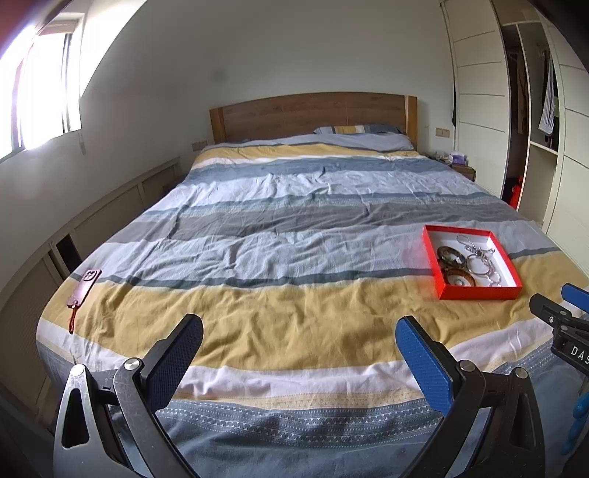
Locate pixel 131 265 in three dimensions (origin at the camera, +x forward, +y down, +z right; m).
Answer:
(0.491, 0.041, -0.456)

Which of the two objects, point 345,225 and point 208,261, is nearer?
point 208,261

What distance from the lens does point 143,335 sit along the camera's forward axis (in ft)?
1.066

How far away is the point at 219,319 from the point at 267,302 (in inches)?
3.49

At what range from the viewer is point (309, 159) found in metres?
1.311

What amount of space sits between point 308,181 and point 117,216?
1345 millimetres

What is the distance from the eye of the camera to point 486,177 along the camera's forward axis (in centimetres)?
135.8

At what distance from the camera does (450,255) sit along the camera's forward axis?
1.447 ft

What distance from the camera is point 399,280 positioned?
39.9 centimetres

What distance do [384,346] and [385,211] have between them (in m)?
0.463

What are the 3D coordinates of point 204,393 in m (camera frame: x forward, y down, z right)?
(0.246, 0.195, -0.130)

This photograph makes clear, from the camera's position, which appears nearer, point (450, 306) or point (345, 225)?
point (450, 306)

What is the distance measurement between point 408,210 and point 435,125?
179.4cm

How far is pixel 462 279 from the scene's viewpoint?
381mm

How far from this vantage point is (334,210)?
67.9cm

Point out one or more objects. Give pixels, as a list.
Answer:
- strap (72,320)

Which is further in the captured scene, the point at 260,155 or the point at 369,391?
the point at 260,155

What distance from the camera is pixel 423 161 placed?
1221 mm
